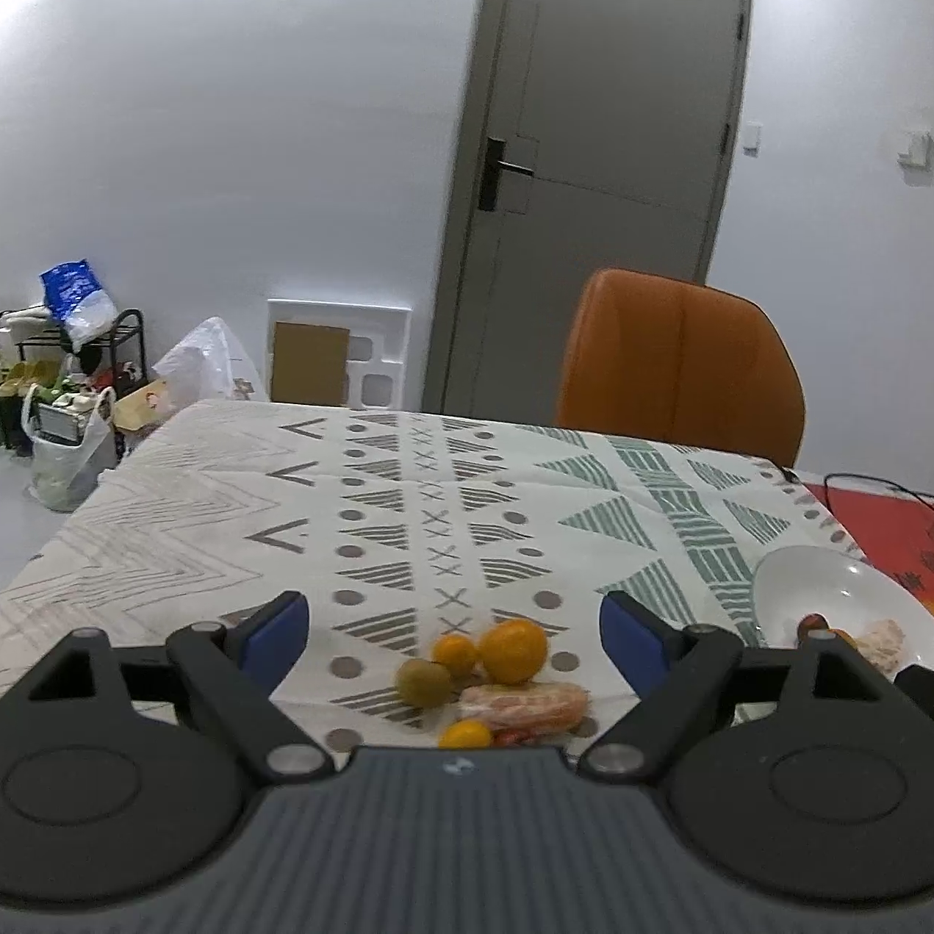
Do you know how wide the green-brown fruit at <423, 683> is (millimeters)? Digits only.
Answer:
28
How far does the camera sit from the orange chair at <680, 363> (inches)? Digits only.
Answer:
32.4
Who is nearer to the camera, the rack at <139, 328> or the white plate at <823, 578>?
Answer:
white plate
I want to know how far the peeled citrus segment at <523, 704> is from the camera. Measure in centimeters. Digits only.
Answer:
25.1
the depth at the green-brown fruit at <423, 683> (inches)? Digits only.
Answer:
10.1
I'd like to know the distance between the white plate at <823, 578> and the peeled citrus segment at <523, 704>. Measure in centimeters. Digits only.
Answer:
28.3
